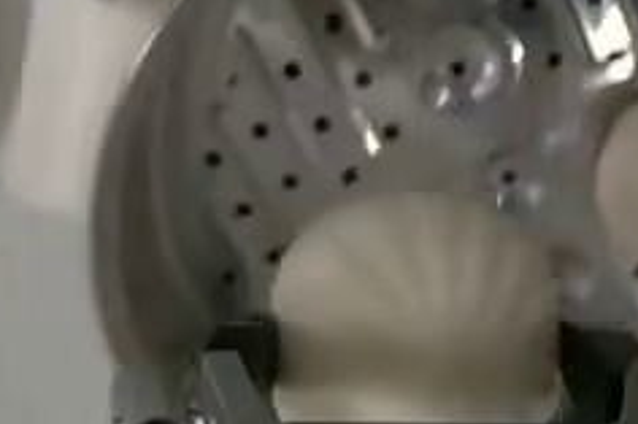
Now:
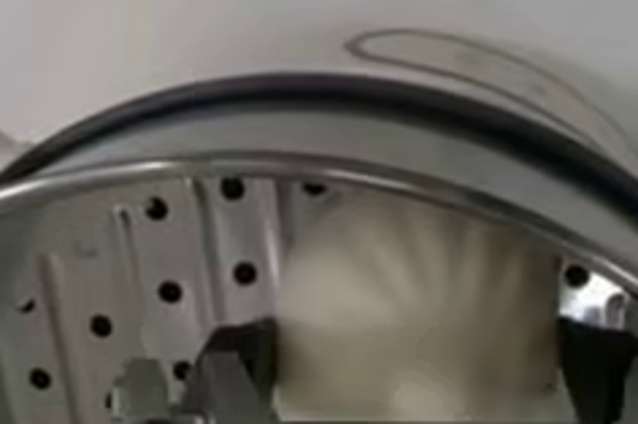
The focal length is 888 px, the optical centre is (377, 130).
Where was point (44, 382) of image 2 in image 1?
[264, 132]
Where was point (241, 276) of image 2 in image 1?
out of view
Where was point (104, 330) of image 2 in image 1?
[295, 72]
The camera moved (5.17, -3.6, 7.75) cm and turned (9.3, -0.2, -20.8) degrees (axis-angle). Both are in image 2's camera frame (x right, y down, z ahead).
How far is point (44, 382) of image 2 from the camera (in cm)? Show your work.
In image 1: (264, 132)
Lens distortion: small
Without the rotation = (264, 132) rotated by (-9.3, 0.2, 20.8) degrees = (247, 234)
Shift in x = 247 - 44 = 203 px
Pixels from centre = 247 - 377 = -130 px
Depth = (focal length * move right - pixels from centre * move ahead) / shift = (888 * 5.17 - (-130) * 7.75) / 203 = (4590.96 - (-1007.5)) / 203 = 5598.46 / 203 = 27.6 cm
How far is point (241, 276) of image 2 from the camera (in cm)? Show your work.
In image 1: out of view, so can't triangulate
Depth by eye ≈ 25.3 cm
